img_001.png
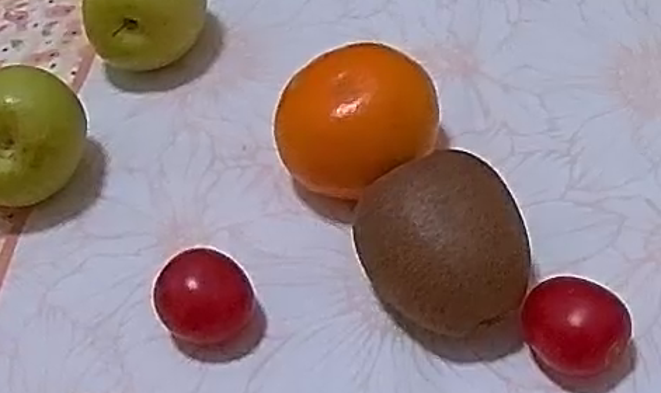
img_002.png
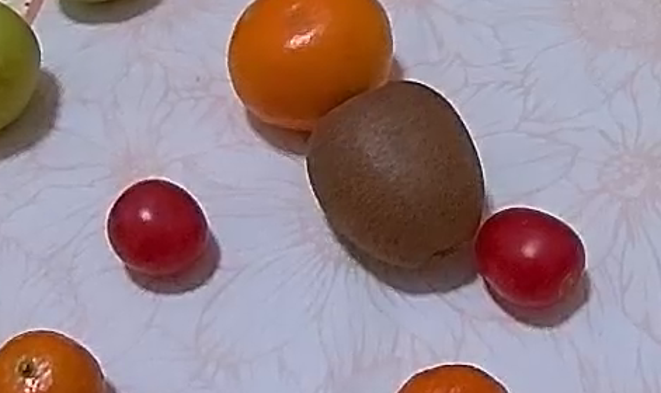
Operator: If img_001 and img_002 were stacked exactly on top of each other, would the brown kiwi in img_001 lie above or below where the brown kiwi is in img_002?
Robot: below
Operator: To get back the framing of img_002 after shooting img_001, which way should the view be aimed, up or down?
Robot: down
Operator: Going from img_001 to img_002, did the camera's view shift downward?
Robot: yes
